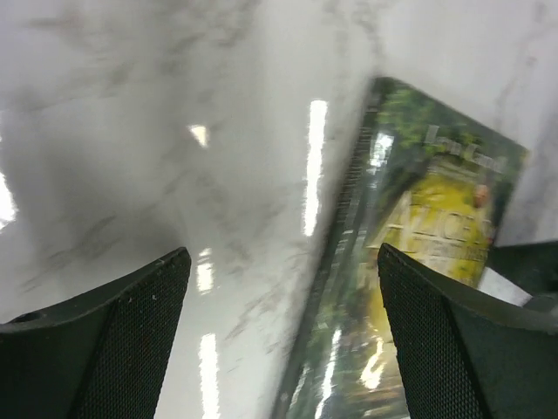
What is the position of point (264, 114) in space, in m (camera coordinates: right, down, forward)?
(-0.008, -0.041, 0.147)

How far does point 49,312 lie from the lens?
0.082 meters

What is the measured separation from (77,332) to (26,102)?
0.259ft

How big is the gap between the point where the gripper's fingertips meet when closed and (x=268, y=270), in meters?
0.026

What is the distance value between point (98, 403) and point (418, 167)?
0.170 m

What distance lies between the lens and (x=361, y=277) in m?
0.188

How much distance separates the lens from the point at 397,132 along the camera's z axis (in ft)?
0.560

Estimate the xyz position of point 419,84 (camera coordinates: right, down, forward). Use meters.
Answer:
(0.075, -0.069, 0.186)

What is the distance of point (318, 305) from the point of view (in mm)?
187

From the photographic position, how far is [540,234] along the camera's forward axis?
1.029ft

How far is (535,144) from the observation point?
0.866 feet

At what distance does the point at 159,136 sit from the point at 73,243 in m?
0.051

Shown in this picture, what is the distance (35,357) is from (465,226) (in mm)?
227

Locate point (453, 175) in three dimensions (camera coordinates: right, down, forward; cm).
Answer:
(10.0, -2.0, 20.0)

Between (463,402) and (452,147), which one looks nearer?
(463,402)

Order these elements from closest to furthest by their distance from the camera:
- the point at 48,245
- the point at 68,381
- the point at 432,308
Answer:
the point at 68,381 < the point at 432,308 < the point at 48,245

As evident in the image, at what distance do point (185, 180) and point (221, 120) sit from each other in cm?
2.8

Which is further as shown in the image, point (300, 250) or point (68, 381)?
point (300, 250)

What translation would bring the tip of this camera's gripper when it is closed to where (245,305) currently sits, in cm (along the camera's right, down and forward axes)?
(-1.8, 2.9, 2.2)

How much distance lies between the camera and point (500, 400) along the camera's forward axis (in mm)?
67

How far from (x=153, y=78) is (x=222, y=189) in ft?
0.167

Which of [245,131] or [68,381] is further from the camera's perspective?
[245,131]

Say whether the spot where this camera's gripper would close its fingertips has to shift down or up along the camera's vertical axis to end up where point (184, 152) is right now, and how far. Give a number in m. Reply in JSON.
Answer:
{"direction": "up", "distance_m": 0.042}

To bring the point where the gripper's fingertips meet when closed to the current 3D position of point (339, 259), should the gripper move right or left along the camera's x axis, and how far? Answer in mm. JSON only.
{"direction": "right", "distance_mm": 31}

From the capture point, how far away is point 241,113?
0.142 metres

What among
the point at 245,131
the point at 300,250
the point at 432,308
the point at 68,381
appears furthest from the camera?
the point at 300,250

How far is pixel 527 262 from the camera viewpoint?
0.862 feet
